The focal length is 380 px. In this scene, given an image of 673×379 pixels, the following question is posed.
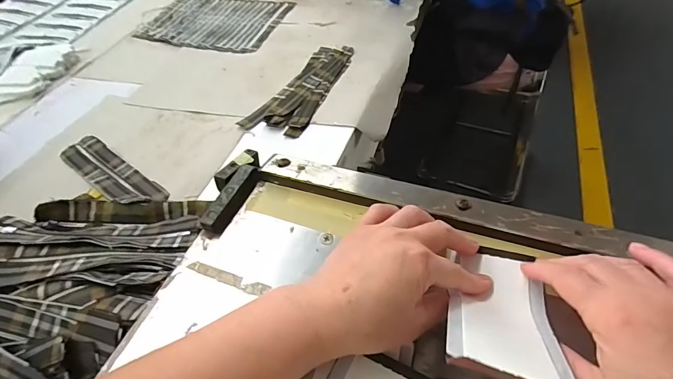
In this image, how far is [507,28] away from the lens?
100.5cm

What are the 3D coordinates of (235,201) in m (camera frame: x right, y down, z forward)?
(-0.101, 0.012, 0.374)

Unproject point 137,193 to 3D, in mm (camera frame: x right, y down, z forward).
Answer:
(-309, 6, 578)

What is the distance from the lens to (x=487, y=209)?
0.338 meters

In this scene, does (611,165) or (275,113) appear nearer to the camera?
(275,113)

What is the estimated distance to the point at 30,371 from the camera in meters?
0.366

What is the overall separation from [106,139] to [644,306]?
79.3 centimetres

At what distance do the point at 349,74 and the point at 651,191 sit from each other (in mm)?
1670

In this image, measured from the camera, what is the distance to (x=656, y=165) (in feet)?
5.524

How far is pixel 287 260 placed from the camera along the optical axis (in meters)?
0.333

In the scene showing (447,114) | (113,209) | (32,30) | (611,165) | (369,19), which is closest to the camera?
(113,209)

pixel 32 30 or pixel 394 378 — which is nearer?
pixel 394 378

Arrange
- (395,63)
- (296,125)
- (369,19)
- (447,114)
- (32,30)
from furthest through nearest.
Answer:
(447,114) → (32,30) → (369,19) → (395,63) → (296,125)

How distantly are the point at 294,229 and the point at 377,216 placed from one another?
0.303ft

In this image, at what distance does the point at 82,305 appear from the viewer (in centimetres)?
40.0

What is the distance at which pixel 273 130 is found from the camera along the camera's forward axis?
645 millimetres

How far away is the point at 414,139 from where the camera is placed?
1550mm

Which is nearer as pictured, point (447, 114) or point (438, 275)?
point (438, 275)

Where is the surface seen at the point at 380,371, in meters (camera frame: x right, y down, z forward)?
(0.029, 0.121, 0.253)

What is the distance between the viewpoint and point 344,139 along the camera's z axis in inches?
23.70

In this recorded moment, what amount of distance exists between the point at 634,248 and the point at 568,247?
4.2cm

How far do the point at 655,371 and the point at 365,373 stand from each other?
0.156 meters

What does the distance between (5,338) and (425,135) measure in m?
1.392
